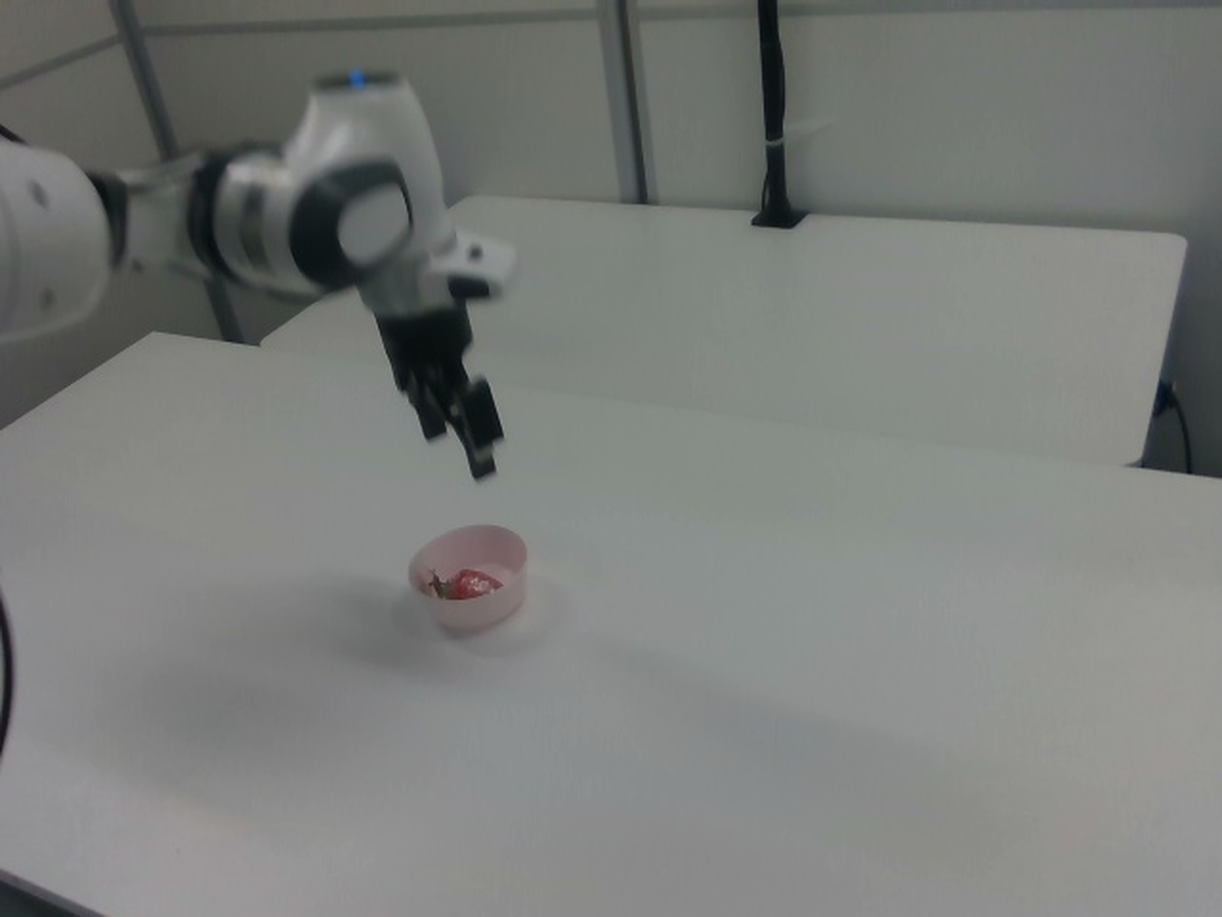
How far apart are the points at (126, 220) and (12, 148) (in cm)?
16.7
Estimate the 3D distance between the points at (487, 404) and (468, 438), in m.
0.041
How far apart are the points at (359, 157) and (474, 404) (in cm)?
22.3
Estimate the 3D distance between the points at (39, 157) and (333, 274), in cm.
22.1
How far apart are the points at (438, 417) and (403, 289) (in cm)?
19.3
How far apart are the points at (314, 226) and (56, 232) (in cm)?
20.4
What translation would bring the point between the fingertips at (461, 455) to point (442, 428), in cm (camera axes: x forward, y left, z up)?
3.0, 2.2, 2.5
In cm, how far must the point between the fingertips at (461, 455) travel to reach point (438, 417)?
4.8
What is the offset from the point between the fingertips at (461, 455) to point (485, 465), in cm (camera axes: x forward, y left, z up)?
-5.1, -2.8, -0.8
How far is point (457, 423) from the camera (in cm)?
98.3
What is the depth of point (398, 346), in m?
0.949
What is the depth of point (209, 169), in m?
0.832
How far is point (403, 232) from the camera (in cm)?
84.9
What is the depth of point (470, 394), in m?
0.948
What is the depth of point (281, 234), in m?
0.790
